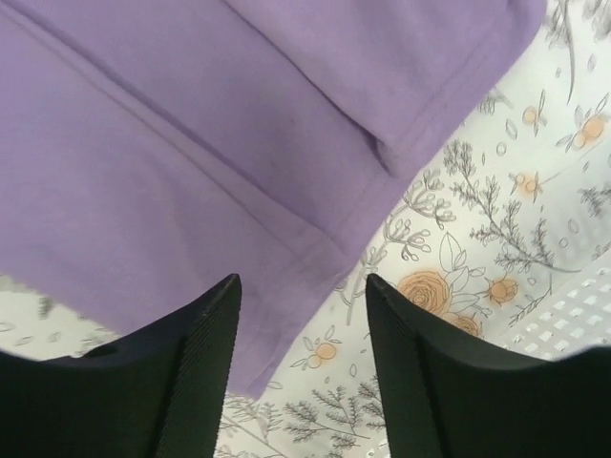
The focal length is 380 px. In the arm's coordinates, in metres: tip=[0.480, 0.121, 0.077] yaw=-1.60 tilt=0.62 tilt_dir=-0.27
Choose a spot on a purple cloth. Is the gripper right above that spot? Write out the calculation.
Purple cloth: at (187, 147)
Where the gripper would land: (285, 240)
Offset right in the picture ~ -0.047 m
Offset up in the picture ~ 0.050 m
Picture right, in the arm's axes = (cos(yaw), sin(yaw)) = (cos(-1.60), sin(-1.60)) = (-0.029, -1.000)
Picture up, in the arm's axes = (-sin(yaw), cos(yaw)) = (1.000, -0.029)
Move = offset right * picture right + offset up * picture up = -0.047 * (-0.029, -1.000) + 0.050 * (1.000, -0.029) = (0.051, 0.046) m
Goal = tip + move = (0.480, 0.121) + (0.051, 0.046) = (0.531, 0.167) m
Distance to move = sqrt(0.051**2 + 0.046**2) = 0.069 m
Lined up (within 0.02 m)? 0.069 >= 0.02, so no
